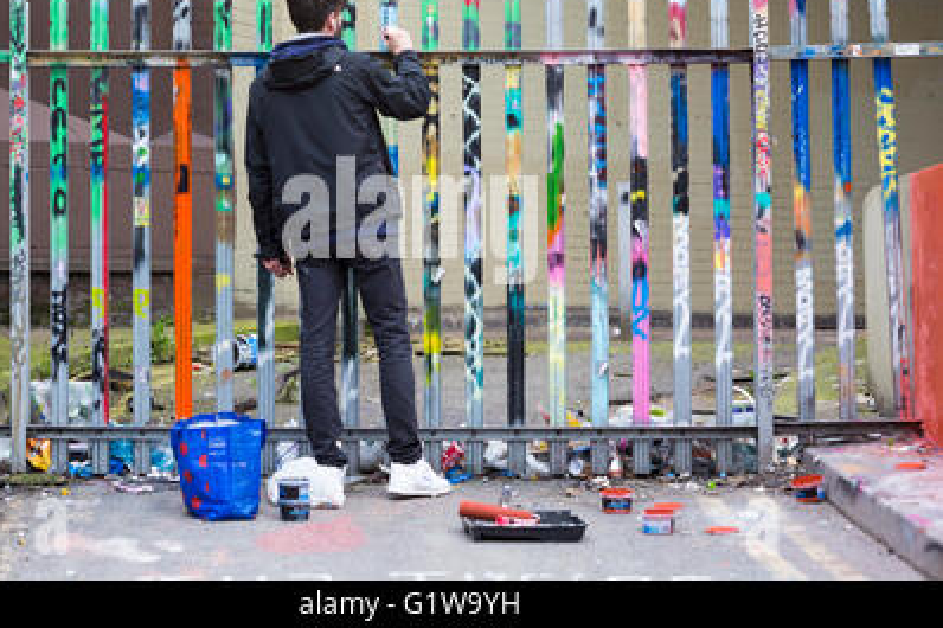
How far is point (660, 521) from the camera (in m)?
8.086
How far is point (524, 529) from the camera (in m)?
7.863
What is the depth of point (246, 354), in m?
16.641
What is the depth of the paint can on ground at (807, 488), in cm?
895.3
